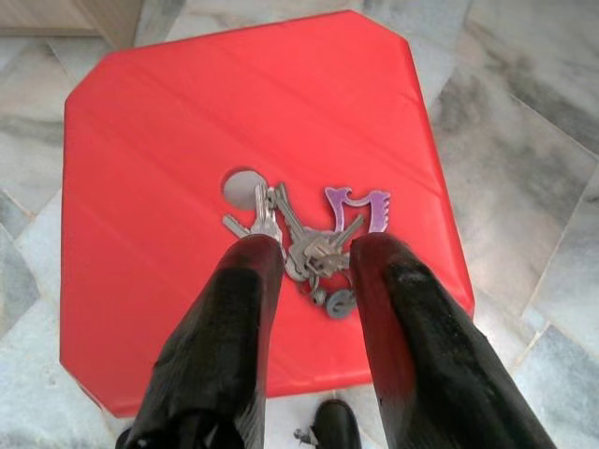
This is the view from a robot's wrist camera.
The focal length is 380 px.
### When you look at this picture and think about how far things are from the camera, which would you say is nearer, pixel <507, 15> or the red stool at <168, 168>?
red stool at <168, 168>

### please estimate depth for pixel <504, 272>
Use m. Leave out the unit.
0.664

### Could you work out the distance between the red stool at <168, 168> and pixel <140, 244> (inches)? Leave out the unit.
2.1

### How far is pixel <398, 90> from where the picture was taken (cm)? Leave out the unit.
25.7

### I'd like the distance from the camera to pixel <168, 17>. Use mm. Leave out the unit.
861

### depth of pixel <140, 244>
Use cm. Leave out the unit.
24.3

